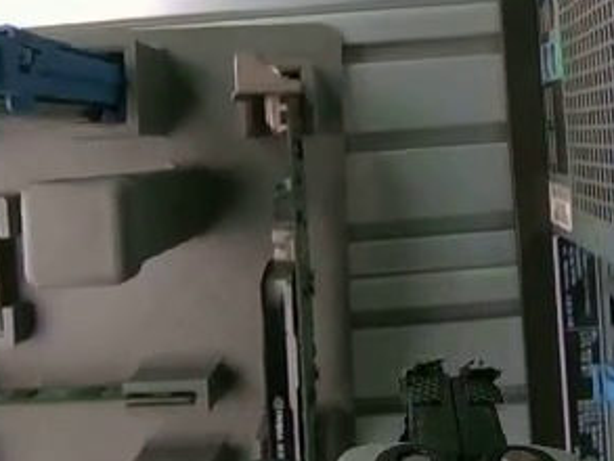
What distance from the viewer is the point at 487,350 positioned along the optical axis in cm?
37.1

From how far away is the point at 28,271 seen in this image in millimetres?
237

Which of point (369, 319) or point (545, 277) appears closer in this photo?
point (545, 277)

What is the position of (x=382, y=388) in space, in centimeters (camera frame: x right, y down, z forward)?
(3.5, 7.1, 37.9)

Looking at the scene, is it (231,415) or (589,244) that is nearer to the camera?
(589,244)

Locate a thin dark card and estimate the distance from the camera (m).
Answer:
(283, 361), 0.299 m

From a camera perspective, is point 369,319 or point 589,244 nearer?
point 589,244

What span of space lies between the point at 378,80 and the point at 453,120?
0.125 ft

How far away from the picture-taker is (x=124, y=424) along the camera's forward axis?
385mm

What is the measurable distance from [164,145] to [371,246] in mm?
102

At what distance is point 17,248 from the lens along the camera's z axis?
382mm

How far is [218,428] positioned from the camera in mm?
381

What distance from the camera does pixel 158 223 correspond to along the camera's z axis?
11.03 inches

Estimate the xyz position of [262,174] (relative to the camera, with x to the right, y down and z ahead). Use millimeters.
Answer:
(-19, -25, 368)

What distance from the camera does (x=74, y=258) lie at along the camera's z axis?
0.234 m

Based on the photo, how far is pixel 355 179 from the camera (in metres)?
0.369

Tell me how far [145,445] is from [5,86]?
0.204 m

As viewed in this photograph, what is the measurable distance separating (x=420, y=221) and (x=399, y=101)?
0.178ft

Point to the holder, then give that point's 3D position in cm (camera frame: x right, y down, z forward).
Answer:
(82, 325), at (-9.8, 4.1, 38.3)
